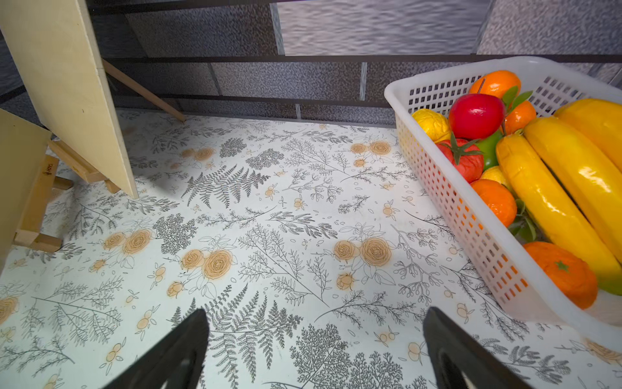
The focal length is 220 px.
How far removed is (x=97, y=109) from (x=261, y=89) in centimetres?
31.8

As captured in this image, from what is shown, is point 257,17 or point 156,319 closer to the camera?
point 156,319

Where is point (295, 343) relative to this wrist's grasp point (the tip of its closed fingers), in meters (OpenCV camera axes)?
(-0.020, 0.097, 0.138)

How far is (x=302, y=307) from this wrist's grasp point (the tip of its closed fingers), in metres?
0.176

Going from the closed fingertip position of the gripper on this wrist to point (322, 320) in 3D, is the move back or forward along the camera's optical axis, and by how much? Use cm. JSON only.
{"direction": "forward", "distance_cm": 14.9}

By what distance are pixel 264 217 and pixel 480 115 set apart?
0.326 m

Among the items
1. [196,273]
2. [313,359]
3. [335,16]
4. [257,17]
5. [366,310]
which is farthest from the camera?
[257,17]

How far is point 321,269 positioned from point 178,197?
288 millimetres

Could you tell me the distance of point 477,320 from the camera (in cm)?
23.1

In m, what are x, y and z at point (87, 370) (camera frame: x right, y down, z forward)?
(-0.247, 0.177, 0.237)

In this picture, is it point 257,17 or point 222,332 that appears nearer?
point 222,332

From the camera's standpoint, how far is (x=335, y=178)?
0.379 metres

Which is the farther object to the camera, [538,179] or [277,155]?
[277,155]

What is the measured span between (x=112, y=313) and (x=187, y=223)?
133 millimetres

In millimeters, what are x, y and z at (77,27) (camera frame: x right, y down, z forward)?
(-248, -165, 227)

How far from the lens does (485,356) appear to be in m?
0.069

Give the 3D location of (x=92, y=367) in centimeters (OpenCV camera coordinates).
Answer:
(-24.3, 17.5, 23.9)

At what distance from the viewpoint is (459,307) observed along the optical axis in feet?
0.785

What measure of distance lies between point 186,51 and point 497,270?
0.675 m

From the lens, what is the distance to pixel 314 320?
245 mm

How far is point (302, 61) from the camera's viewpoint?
0.458 m

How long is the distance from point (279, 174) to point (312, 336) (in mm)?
252

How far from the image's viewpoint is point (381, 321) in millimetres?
238

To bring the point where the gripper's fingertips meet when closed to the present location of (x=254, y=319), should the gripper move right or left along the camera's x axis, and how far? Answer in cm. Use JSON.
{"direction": "left", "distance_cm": 7.0}

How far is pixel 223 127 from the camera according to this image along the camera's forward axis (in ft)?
1.703

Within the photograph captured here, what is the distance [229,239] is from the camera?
1.062 ft

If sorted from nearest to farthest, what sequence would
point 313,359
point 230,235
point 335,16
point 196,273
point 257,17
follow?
1. point 313,359
2. point 196,273
3. point 230,235
4. point 335,16
5. point 257,17
